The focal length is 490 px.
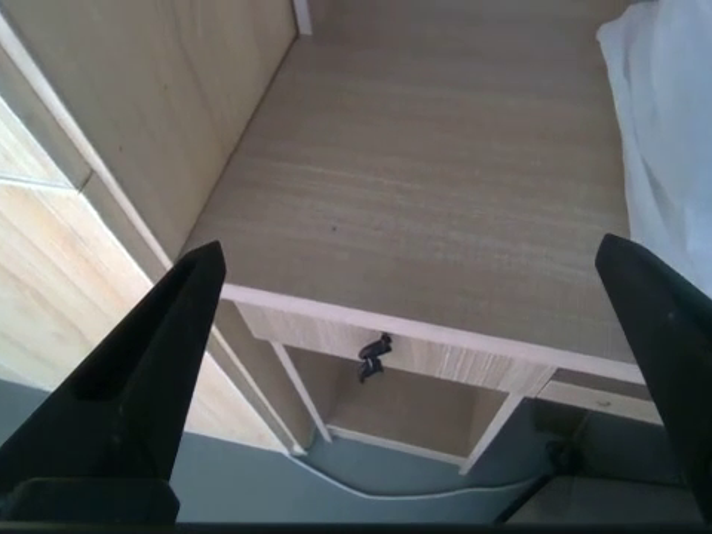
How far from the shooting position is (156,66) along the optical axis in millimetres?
330

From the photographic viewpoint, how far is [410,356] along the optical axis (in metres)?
0.456

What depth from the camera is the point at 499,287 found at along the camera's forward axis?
371mm

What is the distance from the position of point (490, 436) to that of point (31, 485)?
687mm

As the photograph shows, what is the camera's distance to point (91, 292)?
0.427 metres

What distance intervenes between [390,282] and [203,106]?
0.681ft

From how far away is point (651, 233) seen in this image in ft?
1.152

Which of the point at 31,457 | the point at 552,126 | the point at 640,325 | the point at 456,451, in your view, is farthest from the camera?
the point at 456,451

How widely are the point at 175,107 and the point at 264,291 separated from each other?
0.495 feet

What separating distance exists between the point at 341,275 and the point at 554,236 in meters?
0.177

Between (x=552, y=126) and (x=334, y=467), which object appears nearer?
(x=552, y=126)

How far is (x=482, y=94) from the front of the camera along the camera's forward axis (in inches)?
19.37

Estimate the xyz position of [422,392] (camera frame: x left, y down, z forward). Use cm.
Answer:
(-12.7, 24.2, 92.8)

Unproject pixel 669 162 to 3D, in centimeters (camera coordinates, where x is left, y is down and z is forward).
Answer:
(-21.6, -7.2, 33.0)

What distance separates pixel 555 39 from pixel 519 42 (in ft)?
0.136

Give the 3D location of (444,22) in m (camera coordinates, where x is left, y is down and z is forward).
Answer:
(-0.101, -0.280, 0.557)

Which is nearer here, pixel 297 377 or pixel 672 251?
pixel 672 251

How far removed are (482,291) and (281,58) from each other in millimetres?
336

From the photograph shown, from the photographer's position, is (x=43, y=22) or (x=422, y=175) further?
(x=422, y=175)

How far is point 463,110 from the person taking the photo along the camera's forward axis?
0.479 meters

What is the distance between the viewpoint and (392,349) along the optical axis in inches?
16.21

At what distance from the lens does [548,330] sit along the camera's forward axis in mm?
351

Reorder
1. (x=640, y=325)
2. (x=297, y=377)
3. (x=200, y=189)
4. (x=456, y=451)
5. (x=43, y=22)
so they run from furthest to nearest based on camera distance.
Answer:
1. (x=456, y=451)
2. (x=297, y=377)
3. (x=200, y=189)
4. (x=43, y=22)
5. (x=640, y=325)
